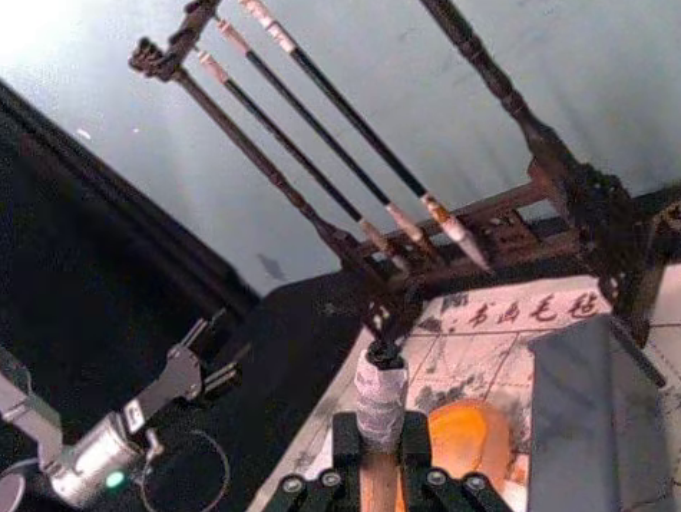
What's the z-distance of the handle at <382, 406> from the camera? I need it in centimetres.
14.3 cm
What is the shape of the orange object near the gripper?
The orange object has a rounded shape.
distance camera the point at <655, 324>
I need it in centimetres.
34.5 cm
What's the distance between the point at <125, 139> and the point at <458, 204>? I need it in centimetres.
60.9 cm
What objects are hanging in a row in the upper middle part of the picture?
They are three calligraphy brushes with dark shafts.
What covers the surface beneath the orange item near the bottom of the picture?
The surface is covered by a pale mat with printed lines, dark smudges and Chinese characters.
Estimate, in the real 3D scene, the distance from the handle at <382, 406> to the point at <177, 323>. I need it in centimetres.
100.9 cm
